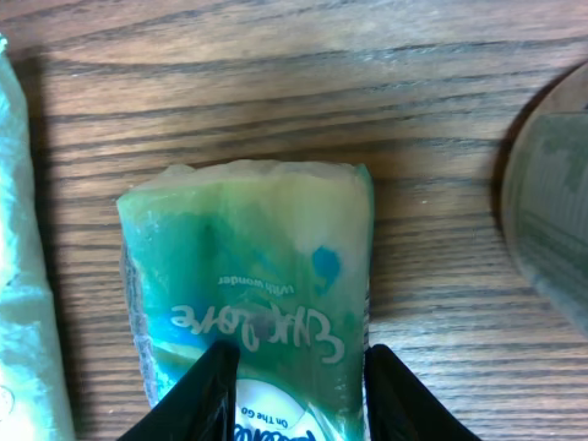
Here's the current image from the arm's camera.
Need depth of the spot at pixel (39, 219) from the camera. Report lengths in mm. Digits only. 114
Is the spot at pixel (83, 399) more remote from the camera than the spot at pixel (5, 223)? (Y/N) Y
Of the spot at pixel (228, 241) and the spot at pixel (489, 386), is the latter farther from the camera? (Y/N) Y
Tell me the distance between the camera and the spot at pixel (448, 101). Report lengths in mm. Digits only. 93
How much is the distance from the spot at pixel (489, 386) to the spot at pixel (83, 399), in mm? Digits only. 123
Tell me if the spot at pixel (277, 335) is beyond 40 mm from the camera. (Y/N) Y
